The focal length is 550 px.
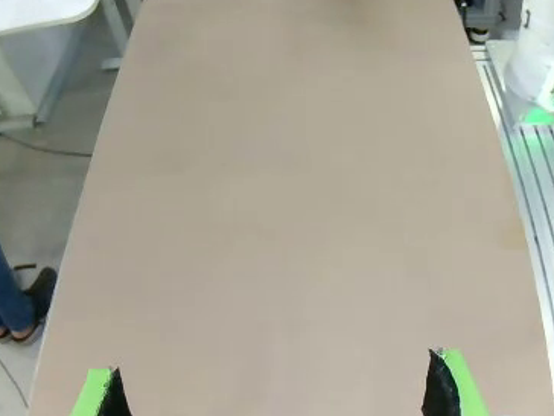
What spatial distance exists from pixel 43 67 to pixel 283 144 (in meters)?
1.94

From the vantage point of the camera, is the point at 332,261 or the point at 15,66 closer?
the point at 332,261

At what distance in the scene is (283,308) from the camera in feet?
2.08

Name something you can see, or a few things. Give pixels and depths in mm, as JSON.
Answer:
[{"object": "bare tan table", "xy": [294, 215], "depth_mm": 708}]

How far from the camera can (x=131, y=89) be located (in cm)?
89.3

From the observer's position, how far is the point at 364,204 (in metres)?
0.70

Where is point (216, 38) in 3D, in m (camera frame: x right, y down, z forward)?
(-0.104, -0.300, 0.946)

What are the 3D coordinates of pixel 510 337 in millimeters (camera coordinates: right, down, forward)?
(266, 145, 578)

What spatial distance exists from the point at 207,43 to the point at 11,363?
1.26 meters

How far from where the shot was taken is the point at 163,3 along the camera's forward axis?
103.9cm

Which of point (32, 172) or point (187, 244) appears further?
point (32, 172)

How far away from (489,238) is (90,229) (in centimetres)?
52.7

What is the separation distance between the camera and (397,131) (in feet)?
2.53

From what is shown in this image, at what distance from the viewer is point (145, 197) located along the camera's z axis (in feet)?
2.46

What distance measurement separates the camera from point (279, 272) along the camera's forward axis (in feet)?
2.17

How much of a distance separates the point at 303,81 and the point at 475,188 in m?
0.32

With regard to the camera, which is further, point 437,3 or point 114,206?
point 437,3

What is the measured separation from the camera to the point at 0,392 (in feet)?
5.03
